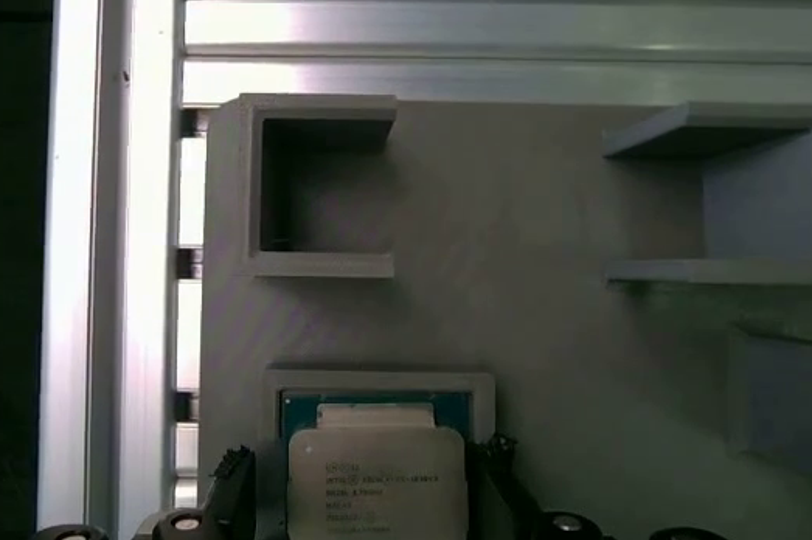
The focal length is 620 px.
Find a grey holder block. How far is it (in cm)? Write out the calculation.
Position in the image: (777, 374)
Opposite edges: (775, 340), (775, 460)
Apparent size = 460 − 340 = 120 px
Actual size ≈ 2.9 cm
Distance from the camera = focal length × actual size / apparent size = 620 × 2.9 / 120 = 15.0 cm
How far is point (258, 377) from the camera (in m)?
0.17
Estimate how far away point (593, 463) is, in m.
0.16
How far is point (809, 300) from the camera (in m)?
0.17
